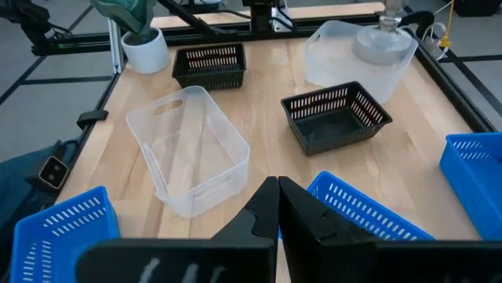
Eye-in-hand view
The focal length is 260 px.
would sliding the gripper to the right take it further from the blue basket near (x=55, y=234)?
Yep.

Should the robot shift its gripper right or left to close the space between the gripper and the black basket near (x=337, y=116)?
Right.

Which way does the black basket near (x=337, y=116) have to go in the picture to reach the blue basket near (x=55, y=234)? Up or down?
Down.

